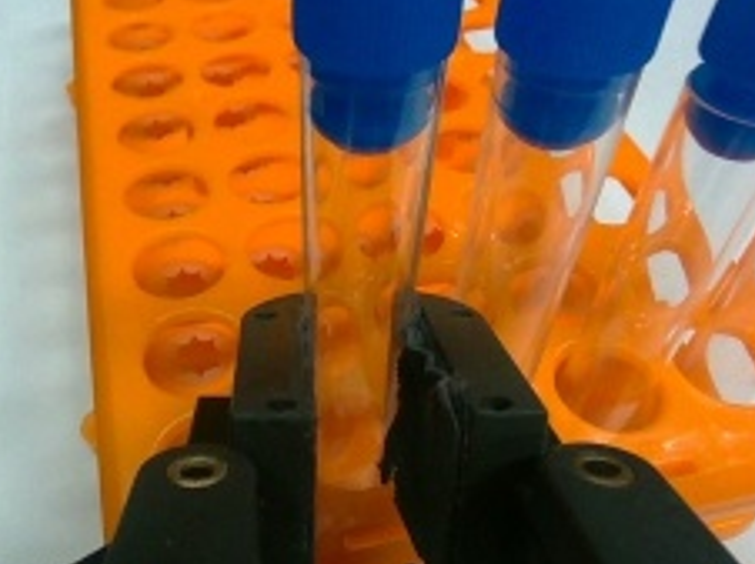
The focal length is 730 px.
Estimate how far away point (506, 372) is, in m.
0.080
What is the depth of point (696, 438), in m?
0.118
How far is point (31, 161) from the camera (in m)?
0.244
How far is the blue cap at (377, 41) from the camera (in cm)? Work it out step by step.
Real size ≈ 1.3 cm
Endpoints: (298, 41), (456, 41)
Size in pixels = 456 − 298 = 158 px
Distance from the camera = focal length × real size ÷ size in pixels = 730 × 1.3 ÷ 158 = 6.0 cm
